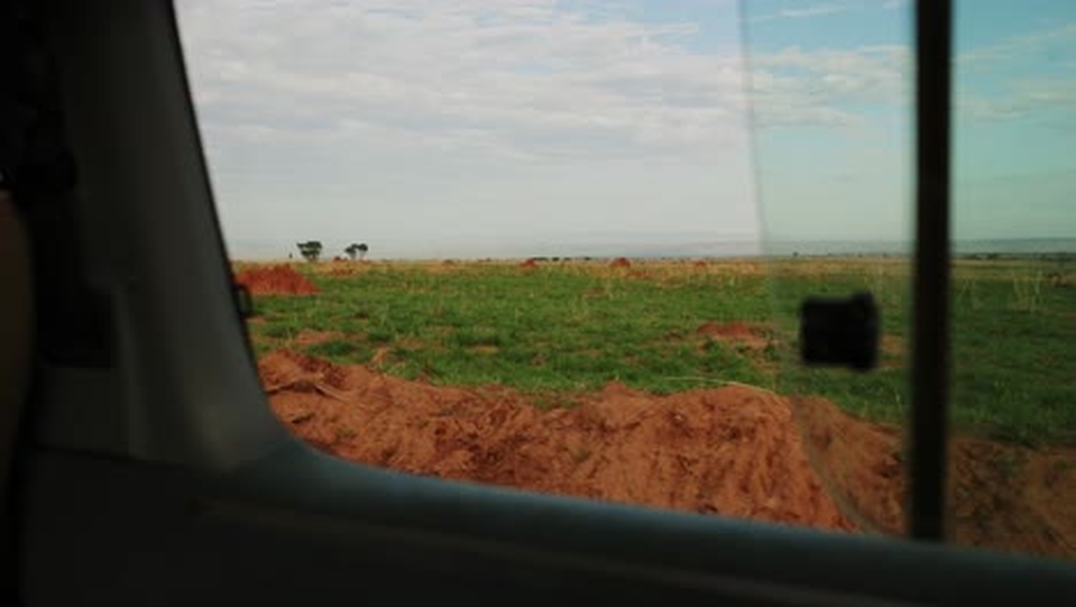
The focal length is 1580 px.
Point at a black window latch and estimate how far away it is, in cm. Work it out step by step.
Position in the image: (840, 332)
Edge pixels: (801, 332), (879, 332)
Apparent size = 879 − 801 = 78 px
True size ≈ 4.5 cm
Depth = focal length × true size ÷ apparent size = 1580 × 4.5 ÷ 78 = 91.2 cm
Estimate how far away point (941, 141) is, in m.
0.87
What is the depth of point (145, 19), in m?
1.10
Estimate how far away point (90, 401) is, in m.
1.12
